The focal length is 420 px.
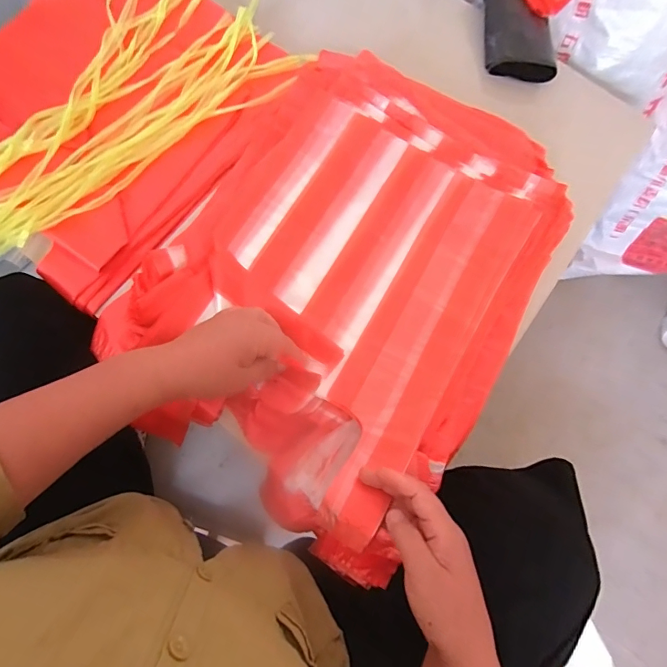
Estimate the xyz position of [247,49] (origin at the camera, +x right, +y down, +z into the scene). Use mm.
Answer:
(-127, -402, 575)

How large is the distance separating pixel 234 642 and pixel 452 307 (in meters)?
0.388

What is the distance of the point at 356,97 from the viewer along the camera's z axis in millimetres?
546

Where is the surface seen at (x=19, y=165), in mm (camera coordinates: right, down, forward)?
(-385, -206, 456)

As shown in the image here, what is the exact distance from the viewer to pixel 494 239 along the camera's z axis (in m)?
0.526

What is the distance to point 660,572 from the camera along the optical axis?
0.988 metres

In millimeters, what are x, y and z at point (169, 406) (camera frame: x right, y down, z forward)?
(-188, 82, 452)

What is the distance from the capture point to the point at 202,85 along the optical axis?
21.87 inches

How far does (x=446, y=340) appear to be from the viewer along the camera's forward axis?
50.1 centimetres

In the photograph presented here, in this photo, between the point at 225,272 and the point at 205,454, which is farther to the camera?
the point at 205,454

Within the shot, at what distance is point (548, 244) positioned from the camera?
56.8 centimetres

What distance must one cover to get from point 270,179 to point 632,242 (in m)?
0.900

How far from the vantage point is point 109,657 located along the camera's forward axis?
0.227 m

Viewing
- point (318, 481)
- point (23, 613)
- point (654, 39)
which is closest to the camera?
point (23, 613)

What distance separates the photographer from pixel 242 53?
1.884 feet

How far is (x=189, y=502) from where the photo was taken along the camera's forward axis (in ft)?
2.781

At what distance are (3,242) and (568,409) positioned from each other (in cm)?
119.1

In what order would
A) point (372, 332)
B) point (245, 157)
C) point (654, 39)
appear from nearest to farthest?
1. point (372, 332)
2. point (245, 157)
3. point (654, 39)

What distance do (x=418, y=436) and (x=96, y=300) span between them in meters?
0.403

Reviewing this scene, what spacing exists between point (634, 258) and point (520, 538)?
32.30 inches

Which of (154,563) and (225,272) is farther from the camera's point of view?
(225,272)

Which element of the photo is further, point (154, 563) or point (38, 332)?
point (38, 332)

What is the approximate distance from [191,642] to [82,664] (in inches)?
2.90
